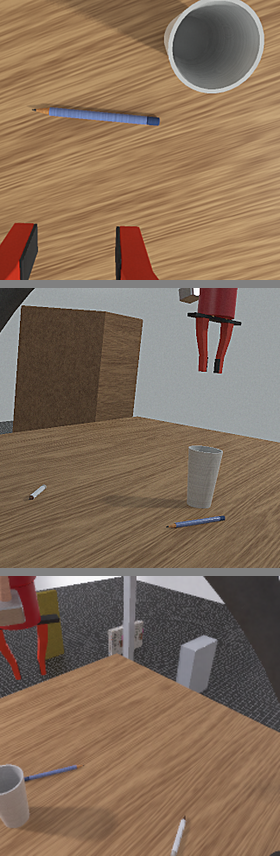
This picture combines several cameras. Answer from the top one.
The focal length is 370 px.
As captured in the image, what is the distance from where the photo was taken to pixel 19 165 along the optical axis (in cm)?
41.3

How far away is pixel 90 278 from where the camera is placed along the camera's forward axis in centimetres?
46.7

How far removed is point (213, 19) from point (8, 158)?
0.26m

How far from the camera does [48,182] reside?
0.42m

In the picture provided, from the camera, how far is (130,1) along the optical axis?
366 millimetres

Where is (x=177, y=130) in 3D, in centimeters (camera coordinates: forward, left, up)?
(41.1, -4.1, 1.1)

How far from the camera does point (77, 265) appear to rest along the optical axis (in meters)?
0.46

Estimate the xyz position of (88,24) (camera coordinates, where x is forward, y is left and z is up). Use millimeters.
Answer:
(370, 51, 116)

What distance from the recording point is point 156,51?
1.256 feet

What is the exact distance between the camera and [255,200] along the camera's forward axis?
443 mm

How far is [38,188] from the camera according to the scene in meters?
0.42

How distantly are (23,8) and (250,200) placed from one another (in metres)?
0.33

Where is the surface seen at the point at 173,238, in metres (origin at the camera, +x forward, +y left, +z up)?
(0.454, -0.040, -0.119)

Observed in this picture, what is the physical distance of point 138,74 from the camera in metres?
0.39
